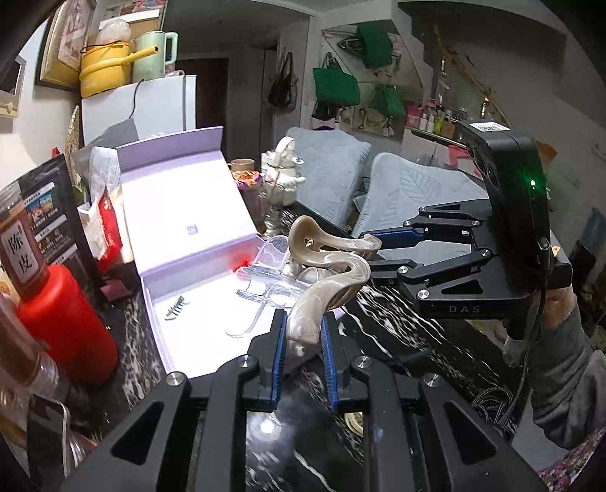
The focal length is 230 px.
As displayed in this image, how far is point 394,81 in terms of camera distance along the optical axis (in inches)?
69.60

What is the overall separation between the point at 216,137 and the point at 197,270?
0.277 m

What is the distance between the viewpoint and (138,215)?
324 mm

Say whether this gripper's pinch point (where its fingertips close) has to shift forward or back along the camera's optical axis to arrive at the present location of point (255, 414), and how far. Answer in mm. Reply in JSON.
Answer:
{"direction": "forward", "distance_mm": 87}

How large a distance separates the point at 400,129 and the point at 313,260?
2.601 meters

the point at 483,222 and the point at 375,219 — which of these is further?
the point at 375,219

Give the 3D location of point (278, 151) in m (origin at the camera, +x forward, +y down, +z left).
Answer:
(0.549, -0.268, 0.059)

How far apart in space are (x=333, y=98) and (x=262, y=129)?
143.0cm

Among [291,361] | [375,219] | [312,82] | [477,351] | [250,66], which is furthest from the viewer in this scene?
[250,66]

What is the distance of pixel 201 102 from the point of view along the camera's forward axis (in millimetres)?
2781

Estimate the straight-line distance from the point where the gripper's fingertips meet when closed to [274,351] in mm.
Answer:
46

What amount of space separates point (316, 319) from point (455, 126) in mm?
1800

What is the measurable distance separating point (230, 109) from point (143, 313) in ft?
12.495

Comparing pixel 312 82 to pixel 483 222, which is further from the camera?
pixel 312 82

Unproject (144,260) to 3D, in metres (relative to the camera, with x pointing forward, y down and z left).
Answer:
(0.308, 0.006, 0.249)

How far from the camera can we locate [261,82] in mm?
2401

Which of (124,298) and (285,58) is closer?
(124,298)

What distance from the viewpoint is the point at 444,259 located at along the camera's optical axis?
474 millimetres

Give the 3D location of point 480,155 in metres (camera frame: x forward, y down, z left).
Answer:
(0.104, -0.063, -0.112)

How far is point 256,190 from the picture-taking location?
481 mm

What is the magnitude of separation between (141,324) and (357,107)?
97.62 inches

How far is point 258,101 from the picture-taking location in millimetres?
2585

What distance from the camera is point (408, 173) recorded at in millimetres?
533

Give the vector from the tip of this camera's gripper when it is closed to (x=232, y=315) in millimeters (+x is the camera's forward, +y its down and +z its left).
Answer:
(201, 55, 103)

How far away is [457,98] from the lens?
123.6 cm

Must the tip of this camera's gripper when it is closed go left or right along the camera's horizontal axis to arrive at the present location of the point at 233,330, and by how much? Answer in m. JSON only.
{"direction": "left", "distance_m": 0.097}

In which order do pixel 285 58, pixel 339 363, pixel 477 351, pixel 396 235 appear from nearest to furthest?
pixel 339 363 → pixel 396 235 → pixel 477 351 → pixel 285 58
